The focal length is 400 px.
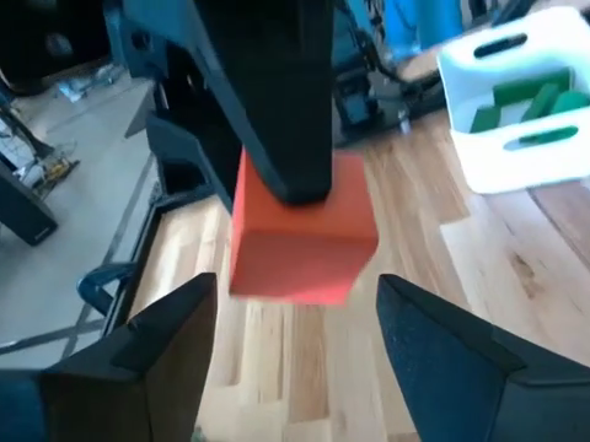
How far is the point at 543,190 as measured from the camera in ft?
1.318

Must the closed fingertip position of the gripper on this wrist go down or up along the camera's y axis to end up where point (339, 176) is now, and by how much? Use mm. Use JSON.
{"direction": "up", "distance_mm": 31}

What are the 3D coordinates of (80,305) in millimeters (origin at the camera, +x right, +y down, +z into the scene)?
(-1281, 503, 2279)

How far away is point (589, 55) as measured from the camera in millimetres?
410

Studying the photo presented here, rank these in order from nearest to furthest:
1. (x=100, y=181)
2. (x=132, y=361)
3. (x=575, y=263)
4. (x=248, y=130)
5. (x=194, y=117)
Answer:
(x=132, y=361) < (x=248, y=130) < (x=194, y=117) < (x=575, y=263) < (x=100, y=181)

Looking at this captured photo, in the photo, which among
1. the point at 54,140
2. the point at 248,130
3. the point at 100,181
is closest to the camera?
the point at 248,130

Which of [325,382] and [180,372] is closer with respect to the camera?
[180,372]

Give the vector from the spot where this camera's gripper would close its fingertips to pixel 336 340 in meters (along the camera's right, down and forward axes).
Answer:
(0.036, 0.094, 0.270)

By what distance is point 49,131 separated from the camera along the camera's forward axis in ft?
16.356

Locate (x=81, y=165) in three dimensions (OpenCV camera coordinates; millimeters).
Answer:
(-2258, -592, 4056)

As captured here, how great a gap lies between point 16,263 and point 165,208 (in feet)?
10.385

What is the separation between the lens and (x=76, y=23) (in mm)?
137

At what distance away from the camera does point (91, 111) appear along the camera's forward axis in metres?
5.073

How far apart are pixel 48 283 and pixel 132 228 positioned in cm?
69.7

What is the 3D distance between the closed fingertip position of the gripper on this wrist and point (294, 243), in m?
0.030

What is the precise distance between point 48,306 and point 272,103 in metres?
2.878

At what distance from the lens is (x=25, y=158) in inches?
169.79

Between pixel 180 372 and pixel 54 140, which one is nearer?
pixel 180 372

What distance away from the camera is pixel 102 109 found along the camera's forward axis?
16.524 ft

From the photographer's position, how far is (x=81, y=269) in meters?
2.580

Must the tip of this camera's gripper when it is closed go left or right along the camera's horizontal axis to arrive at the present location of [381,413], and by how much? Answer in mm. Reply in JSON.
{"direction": "right", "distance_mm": 66}

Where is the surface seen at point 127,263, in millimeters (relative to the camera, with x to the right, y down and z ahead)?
(-247, 62, 568)

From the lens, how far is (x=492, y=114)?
0.503 metres

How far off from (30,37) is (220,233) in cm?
45.5

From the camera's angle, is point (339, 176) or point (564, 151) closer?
point (339, 176)

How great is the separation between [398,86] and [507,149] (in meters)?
0.248

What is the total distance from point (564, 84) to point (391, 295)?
504mm
